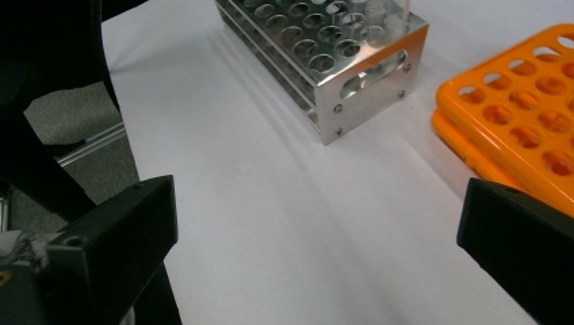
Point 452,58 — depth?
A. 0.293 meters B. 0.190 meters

A.

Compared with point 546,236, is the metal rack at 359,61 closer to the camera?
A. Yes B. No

B.

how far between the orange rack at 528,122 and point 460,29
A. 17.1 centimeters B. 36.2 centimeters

A.

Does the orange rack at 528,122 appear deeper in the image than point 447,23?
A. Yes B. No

B.

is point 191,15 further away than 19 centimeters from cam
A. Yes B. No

A.

